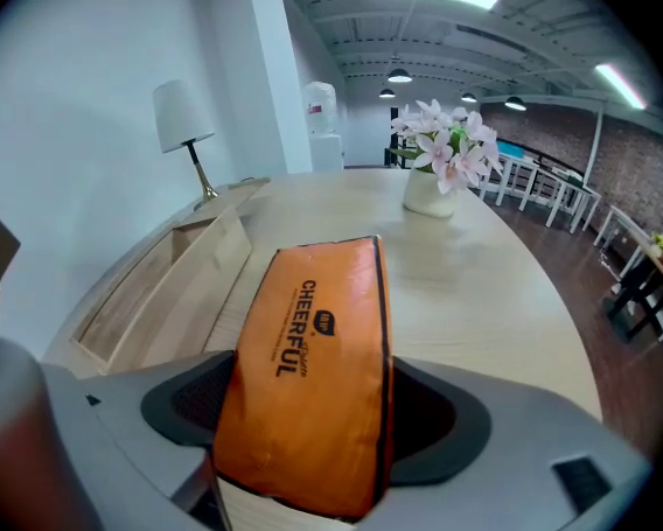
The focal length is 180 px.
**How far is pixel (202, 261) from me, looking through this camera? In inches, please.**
6.5 in

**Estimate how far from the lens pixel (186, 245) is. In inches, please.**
9.2 in

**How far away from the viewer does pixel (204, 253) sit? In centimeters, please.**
16.8 cm

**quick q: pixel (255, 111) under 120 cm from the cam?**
yes

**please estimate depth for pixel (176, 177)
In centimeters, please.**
50.1 cm

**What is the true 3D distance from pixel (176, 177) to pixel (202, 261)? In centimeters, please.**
66.4 cm

